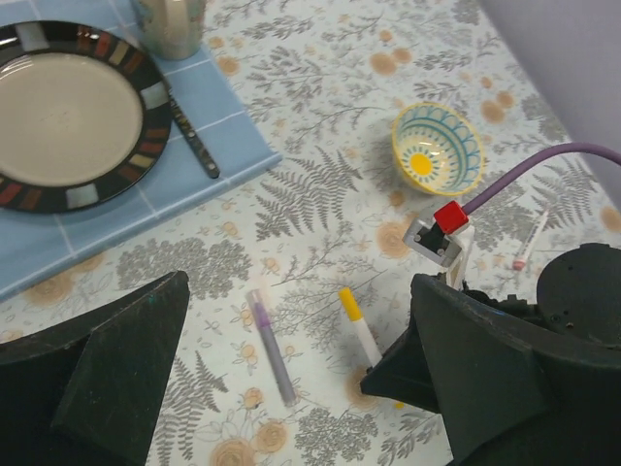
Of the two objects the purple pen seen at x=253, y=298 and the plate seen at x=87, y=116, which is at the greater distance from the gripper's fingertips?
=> The plate.
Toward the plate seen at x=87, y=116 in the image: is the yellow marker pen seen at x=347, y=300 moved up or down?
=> Up.
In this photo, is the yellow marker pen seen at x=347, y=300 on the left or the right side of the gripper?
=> Right.
